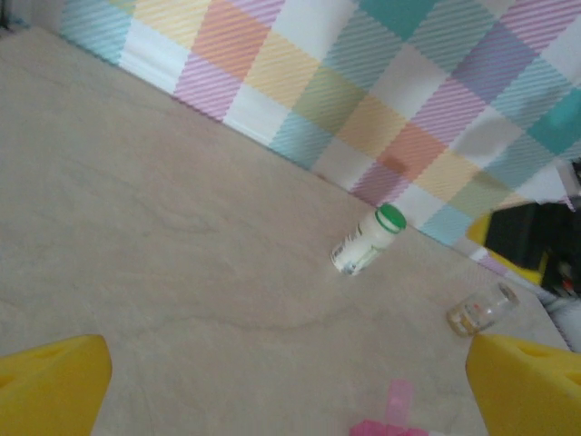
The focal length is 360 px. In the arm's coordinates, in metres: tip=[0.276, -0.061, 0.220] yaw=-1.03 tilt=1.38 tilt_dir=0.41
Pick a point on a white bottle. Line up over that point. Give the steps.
White bottle: pixel (376, 231)
Where the gripper would land: below the image
Error right in the image ≈ 0.206 m
Error up in the image ≈ 0.283 m
Image right, in the arm's axes = (cos(yaw), sin(yaw)) = (cos(-1.03), sin(-1.03)) = (0.515, -0.857)
Image up, in the arm's axes = (-sin(yaw), cos(yaw)) = (0.857, 0.515)
Move = error right · image right + error up · image up = 0.206 · (0.515, -0.857) + 0.283 · (0.857, 0.515) = (0.349, -0.031) m
Goal = tip + move = (0.276, -0.061) + (0.349, -0.031) = (0.625, -0.092) m
Distance to move = √(0.349² + (-0.031)²) = 0.350 m
Lined up before the move (within 0.02 m)? 0.350 ≥ 0.02, so no
